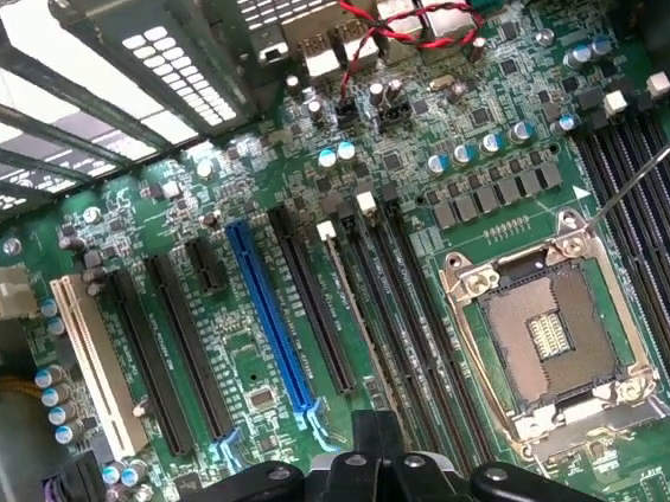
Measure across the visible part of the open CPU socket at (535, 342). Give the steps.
Real size: about 7.6 cm
Opposite edges: (474, 366), (627, 308)
Apparent size = sqrt((627 - 474)^2 + (366 - 308)^2) = 164 px
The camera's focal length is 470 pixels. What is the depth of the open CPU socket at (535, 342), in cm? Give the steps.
Distance from the camera = focal length * real size / apparent size = 470 * 7.6 / 164 = 21.8 cm
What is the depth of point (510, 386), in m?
0.214
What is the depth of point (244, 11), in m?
0.169
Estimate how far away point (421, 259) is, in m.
0.218
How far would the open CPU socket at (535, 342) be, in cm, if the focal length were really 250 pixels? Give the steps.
Distance from the camera = focal length * real size / apparent size = 250 * 7.6 / 164 = 11.6 cm
